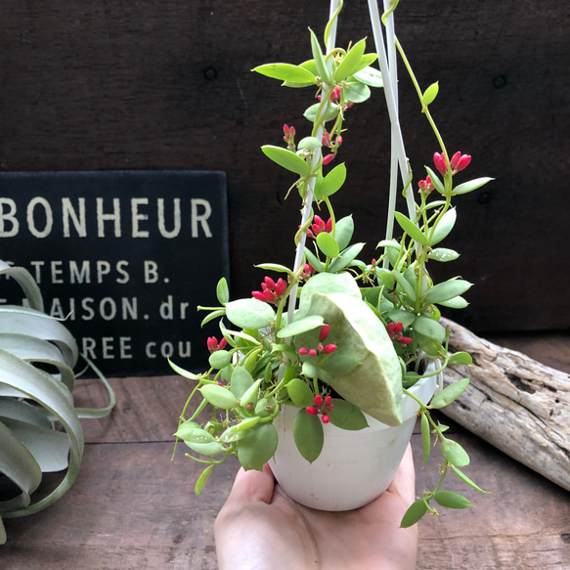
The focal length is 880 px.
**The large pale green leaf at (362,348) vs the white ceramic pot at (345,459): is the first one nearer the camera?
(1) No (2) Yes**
2

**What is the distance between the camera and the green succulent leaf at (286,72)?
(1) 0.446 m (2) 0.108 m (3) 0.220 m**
1

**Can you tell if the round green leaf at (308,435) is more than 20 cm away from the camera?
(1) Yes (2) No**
1

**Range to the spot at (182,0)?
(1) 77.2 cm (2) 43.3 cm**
1

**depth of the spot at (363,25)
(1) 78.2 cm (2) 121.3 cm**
1

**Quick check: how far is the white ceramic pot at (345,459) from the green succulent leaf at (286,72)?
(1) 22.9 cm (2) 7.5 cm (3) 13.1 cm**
1

